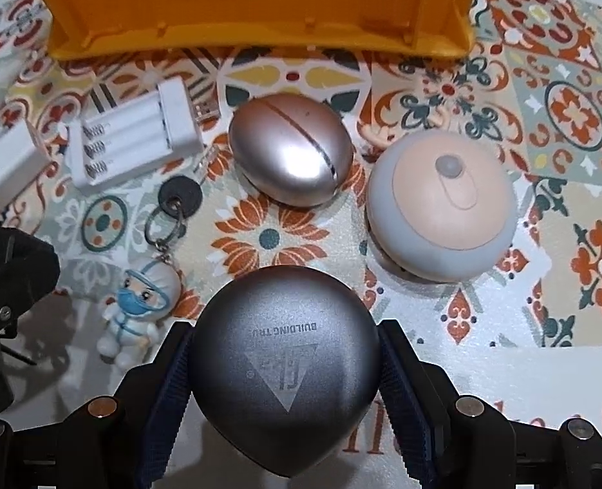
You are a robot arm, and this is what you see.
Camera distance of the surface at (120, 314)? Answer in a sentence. I'd say 162 millimeters.
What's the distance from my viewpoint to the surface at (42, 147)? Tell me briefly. Roughly 202 millimeters from the viewpoint.
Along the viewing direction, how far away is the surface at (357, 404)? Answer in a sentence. The camera is 97 millimeters from the surface at (357, 404).
